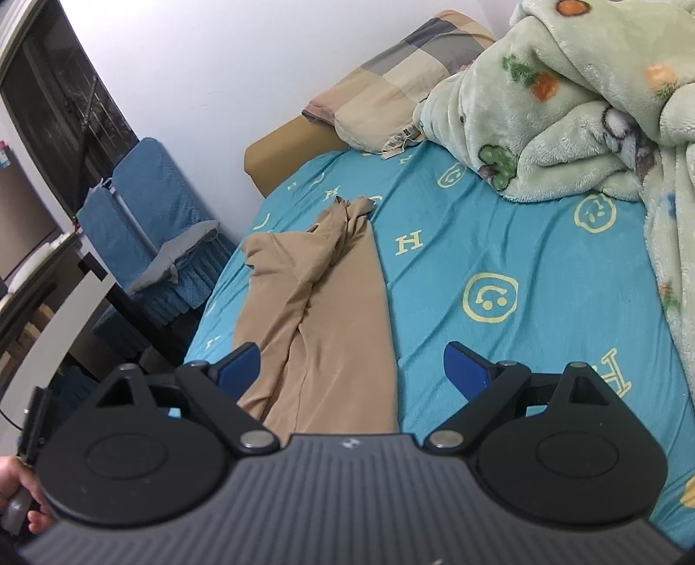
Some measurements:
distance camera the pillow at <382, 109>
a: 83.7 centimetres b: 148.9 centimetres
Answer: a
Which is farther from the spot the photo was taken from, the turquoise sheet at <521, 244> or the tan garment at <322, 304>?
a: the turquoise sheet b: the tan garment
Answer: b
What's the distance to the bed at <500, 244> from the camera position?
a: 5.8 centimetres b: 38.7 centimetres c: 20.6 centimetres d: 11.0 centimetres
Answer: b
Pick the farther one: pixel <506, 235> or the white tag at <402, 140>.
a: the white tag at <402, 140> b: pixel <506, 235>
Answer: a
